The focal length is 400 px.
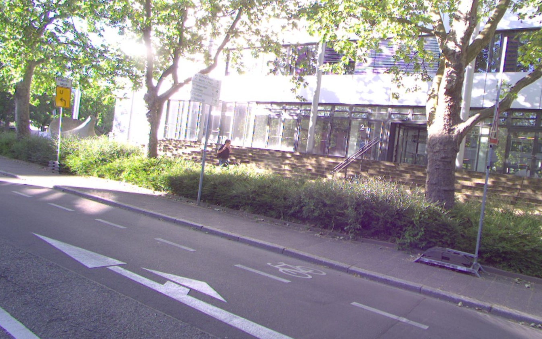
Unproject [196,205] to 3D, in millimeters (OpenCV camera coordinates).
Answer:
(-2116, 987, 11851)

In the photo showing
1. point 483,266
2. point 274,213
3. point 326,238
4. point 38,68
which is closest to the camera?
point 483,266

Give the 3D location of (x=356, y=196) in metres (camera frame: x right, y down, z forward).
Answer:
(1.94, 0.60, 8.84)

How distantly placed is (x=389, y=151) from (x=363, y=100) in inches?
130

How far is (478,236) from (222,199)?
22.0ft

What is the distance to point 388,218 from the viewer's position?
27.3ft

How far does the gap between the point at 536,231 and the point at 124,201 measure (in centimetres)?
1005

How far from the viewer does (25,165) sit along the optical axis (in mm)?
18519

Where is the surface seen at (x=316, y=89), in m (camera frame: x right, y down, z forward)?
(2.36, -3.94, 20.27)

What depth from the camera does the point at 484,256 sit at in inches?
280

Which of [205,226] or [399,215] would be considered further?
[205,226]

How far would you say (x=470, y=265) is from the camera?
6706 mm

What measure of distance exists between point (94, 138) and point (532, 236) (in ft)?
60.0

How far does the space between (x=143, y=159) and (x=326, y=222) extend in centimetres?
787

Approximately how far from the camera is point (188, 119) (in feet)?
107

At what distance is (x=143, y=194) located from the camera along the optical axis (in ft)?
42.4

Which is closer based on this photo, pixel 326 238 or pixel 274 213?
pixel 326 238

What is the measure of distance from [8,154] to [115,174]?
854cm

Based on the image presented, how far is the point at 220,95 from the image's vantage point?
1174 centimetres

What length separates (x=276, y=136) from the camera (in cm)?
2965

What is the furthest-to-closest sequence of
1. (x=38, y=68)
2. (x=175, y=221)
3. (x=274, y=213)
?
(x=38, y=68) → (x=274, y=213) → (x=175, y=221)

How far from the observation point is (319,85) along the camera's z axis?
800 inches

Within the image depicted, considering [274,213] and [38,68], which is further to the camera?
[38,68]
